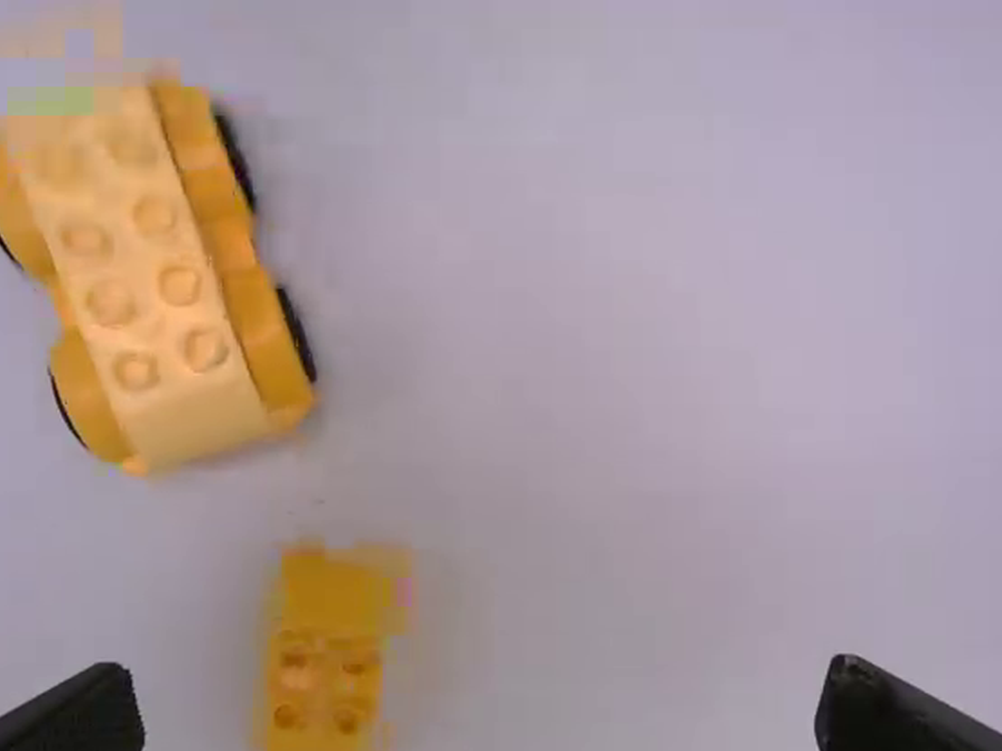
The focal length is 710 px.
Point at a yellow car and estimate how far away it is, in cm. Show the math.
Pixel: (118, 197)
Opposite edges: (80, 91), (207, 454)
Apparent size = sqrt((207 - 80)^2 + (454 - 91)^2) = 385 px
Real size ≈ 8.9 cm
Depth = focal length * real size / apparent size = 710 * 8.9 / 385 = 16.4 cm
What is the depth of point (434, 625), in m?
0.218
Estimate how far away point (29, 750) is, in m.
0.073
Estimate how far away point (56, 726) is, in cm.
7.8
